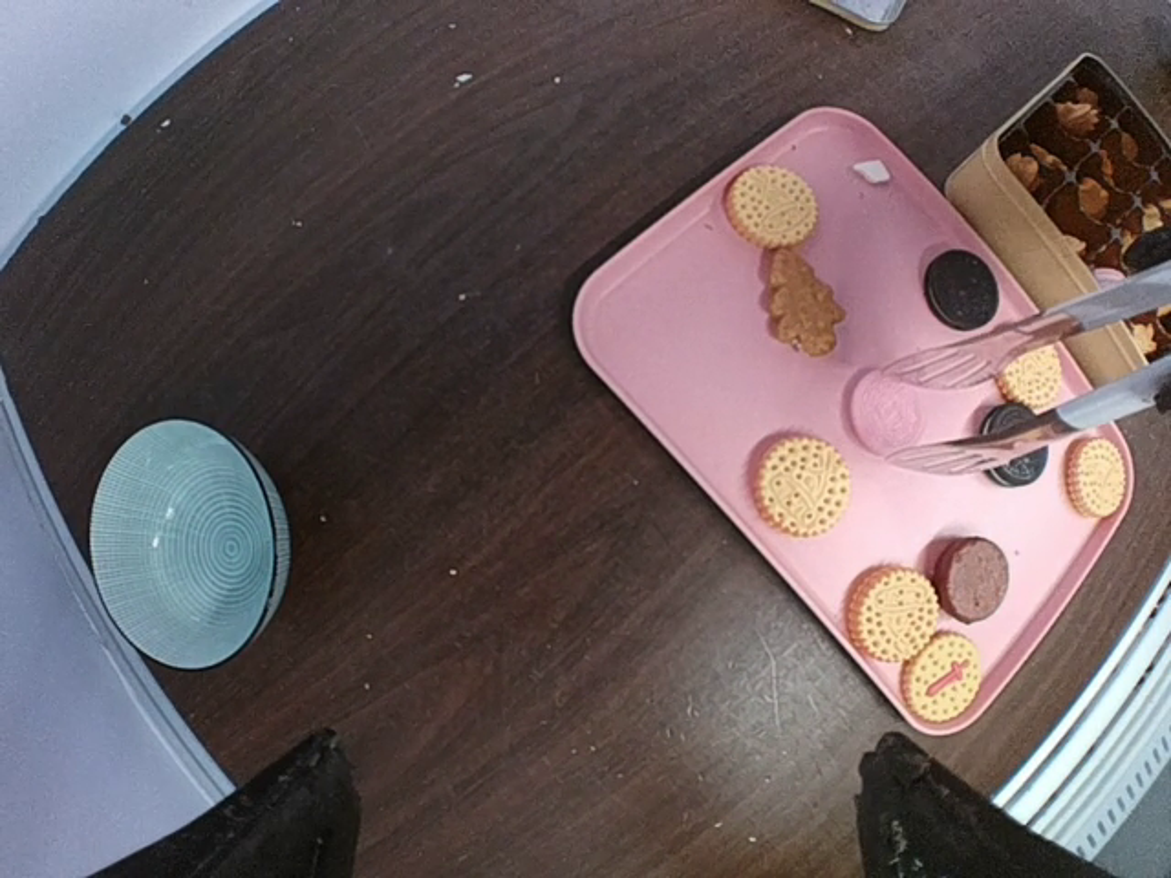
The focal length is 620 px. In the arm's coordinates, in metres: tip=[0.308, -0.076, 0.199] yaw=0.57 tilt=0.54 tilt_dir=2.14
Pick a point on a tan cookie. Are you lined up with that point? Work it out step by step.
Tan cookie: pixel (802, 476)
Spot straight below the gripper: (606, 619)
Offset right in the image ≈ 0.091 m
Offset up in the image ≈ 0.066 m
Image right, in the arm's axes = (cos(yaw), sin(yaw)) = (cos(0.57), sin(0.57)) = (0.842, 0.540)
Image up, in the arm's axes = (-sin(yaw), cos(yaw)) = (-0.540, 0.842)
Move = offset right × image right + offset up × image up = 0.091 × (0.842, 0.540) + 0.066 × (-0.540, 0.842) = (0.041, 0.105) m
Goal = tip + move = (0.308, -0.076) + (0.041, 0.105) = (0.349, 0.029) m
Distance to move = √(0.041² + 0.105²) = 0.113 m
Lined up (within 0.02 m)? 0.113 ≥ 0.02, so no
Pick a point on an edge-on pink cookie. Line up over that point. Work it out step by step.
Edge-on pink cookie: pixel (884, 406)
Spot straight below the gripper: (606, 619)
Offset right in the image ≈ 0.142 m
Offset up in the image ≈ 0.103 m
Image right, in the arm's axes = (cos(yaw), sin(yaw)) = (cos(0.57), sin(0.57)) = (0.842, 0.540)
Image up, in the arm's axes = (-sin(yaw), cos(yaw)) = (-0.540, 0.842)
Move = offset right × image right + offset up × image up = 0.142 × (0.842, 0.540) + 0.103 × (-0.540, 0.842) = (0.064, 0.163) m
Goal = tip + move = (0.308, -0.076) + (0.064, 0.163) = (0.372, 0.087) m
Distance to move = √(0.064² + 0.163²) = 0.175 m
Lined up already (within 0.02 m)? 0.175 ≥ 0.02, so no
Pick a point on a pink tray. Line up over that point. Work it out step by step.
Pink tray: pixel (668, 319)
Spot straight below the gripper: (606, 619)
Offset right in the image ≈ 0.030 m
Offset up in the image ≈ 0.143 m
Image right, in the arm's axes = (cos(yaw), sin(yaw)) = (cos(0.57), sin(0.57)) = (0.842, 0.540)
Image up, in the arm's axes = (-sin(yaw), cos(yaw)) = (-0.540, 0.842)
Move = offset right × image right + offset up × image up = 0.030 × (0.842, 0.540) + 0.143 × (-0.540, 0.842) = (-0.052, 0.137) m
Goal = tip + move = (0.308, -0.076) + (-0.052, 0.137) = (0.256, 0.061) m
Distance to move = √((-0.052)² + 0.137²) = 0.147 m
Lined up already (within 0.02 m)? 0.147 ≥ 0.02, so no
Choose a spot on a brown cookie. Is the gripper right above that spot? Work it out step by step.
Brown cookie: pixel (970, 580)
Spot straight below the gripper: (606, 619)
Offset right in the image ≈ 0.184 m
Offset up in the image ≈ 0.013 m
Image right, in the arm's axes = (cos(yaw), sin(yaw)) = (cos(0.57), sin(0.57)) = (0.842, 0.540)
Image up, in the arm's axes = (-sin(yaw), cos(yaw)) = (-0.540, 0.842)
Move = offset right × image right + offset up × image up = 0.184 × (0.842, 0.540) + 0.013 × (-0.540, 0.842) = (0.148, 0.110) m
Goal = tip + move = (0.308, -0.076) + (0.148, 0.110) = (0.456, 0.034) m
Distance to move = √(0.148² + 0.110²) = 0.184 m
Lined up (within 0.02 m)? 0.184 ≥ 0.02, so no
